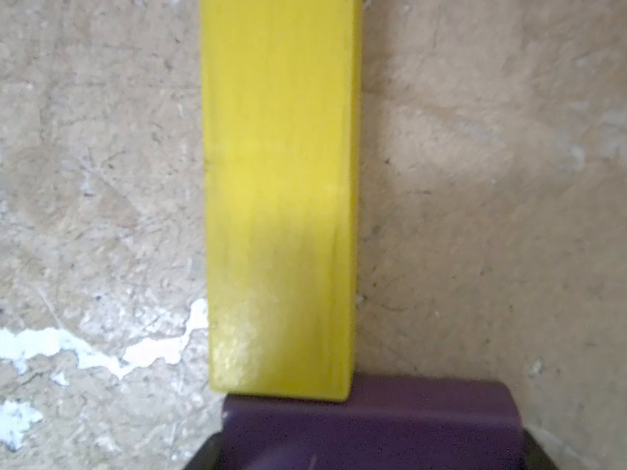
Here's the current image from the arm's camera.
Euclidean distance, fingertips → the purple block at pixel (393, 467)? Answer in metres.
0.015 m.
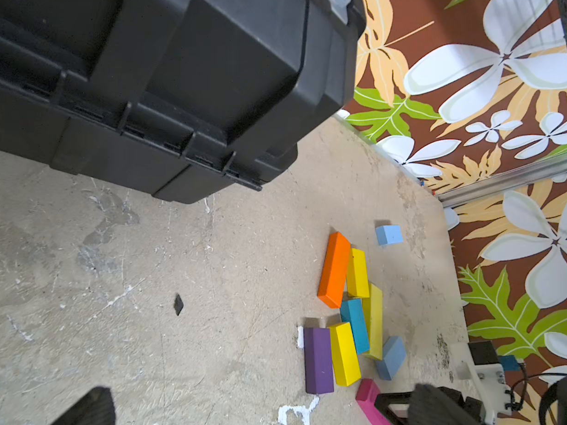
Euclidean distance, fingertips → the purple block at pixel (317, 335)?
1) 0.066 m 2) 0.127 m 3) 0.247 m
3
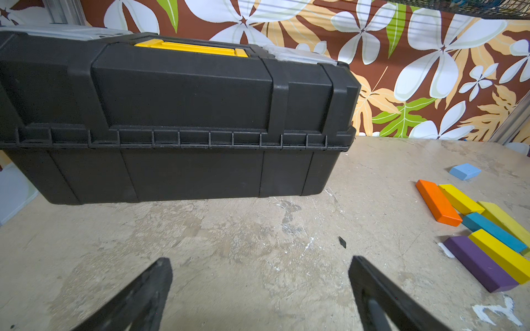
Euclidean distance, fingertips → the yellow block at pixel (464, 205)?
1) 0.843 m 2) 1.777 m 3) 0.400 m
3
